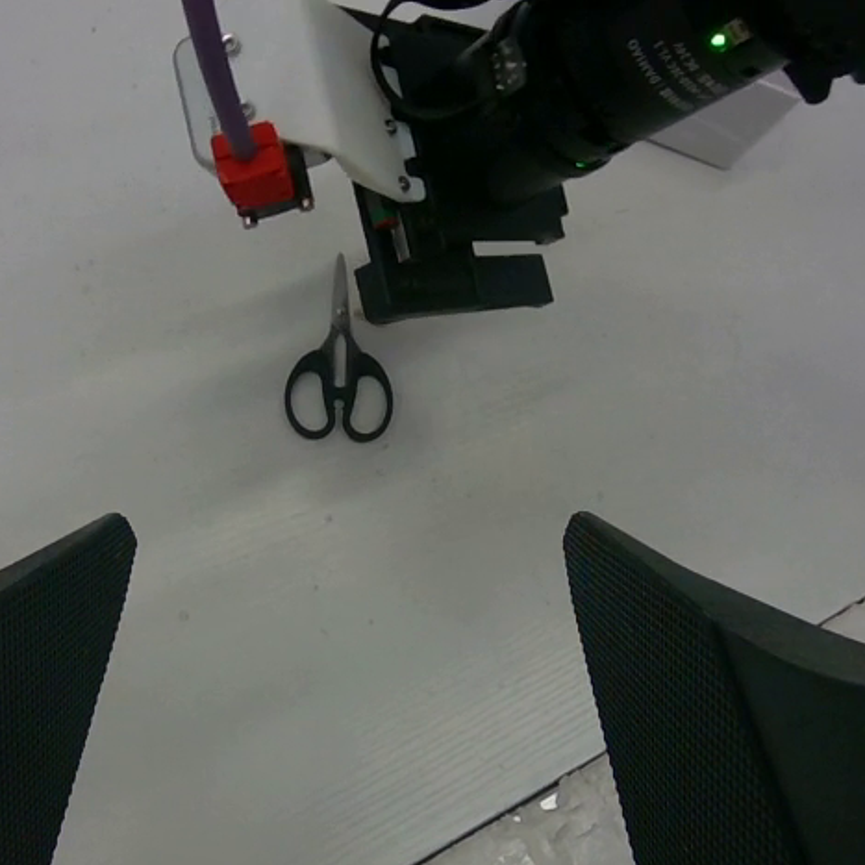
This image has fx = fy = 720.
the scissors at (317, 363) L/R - left
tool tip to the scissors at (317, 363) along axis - 0.217 metres
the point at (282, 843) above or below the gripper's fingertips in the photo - below
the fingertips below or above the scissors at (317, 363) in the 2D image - below
